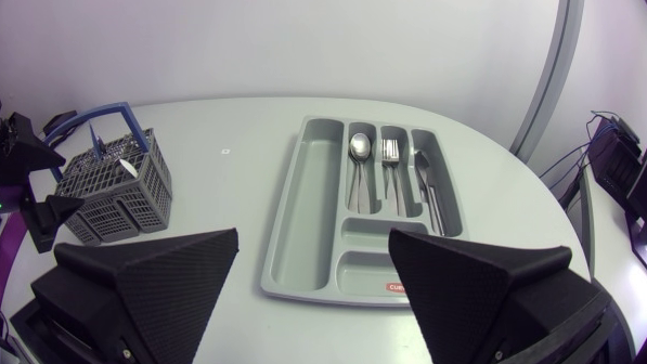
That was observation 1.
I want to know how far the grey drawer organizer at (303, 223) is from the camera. The depth is 38 cm.
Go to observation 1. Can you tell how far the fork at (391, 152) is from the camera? It's roughly 49 cm from the lens.
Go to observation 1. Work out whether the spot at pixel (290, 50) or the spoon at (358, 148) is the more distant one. Farther: the spot at pixel (290, 50)
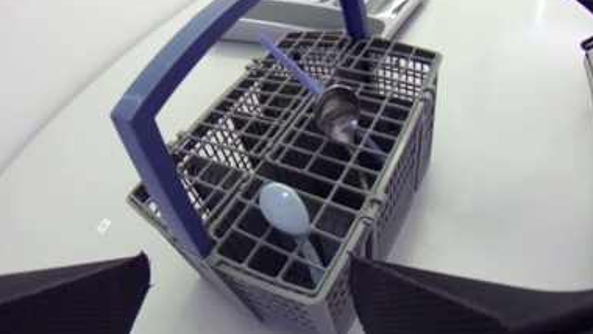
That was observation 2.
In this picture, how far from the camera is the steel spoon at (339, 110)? The camera is 19 cm from the steel spoon at (339, 110).
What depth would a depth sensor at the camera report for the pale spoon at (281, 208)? The pale spoon at (281, 208) sits about 15 cm away.
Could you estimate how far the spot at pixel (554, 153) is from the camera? Roughly 31 cm from the viewpoint.
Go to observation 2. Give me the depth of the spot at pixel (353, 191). 19 cm, roughly.
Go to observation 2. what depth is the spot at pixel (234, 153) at 23 cm or so.
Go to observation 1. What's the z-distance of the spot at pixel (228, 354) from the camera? Estimated at 23 cm.
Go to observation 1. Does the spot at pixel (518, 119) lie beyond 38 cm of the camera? Yes
